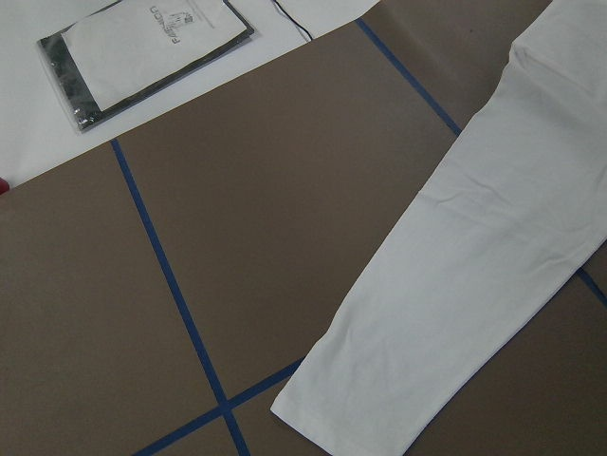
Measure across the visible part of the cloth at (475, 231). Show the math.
Actual size ~ 18.1 cm
Opposite edges: (418, 193), (559, 287)
Apparent size = sqrt((559 - 418)**2 + (287 - 193)**2) = 169 px
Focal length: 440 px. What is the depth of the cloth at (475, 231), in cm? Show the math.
Distance from the camera = focal length * actual size / apparent size = 440 * 18.1 / 169 = 47.1 cm
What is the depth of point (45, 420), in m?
0.47
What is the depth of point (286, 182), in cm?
56.0
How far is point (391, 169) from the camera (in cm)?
55.1
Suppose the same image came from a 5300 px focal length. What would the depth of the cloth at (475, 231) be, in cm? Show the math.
Distance from the camera = focal length * actual size / apparent size = 5300 * 18.1 / 169 = 567.6 cm
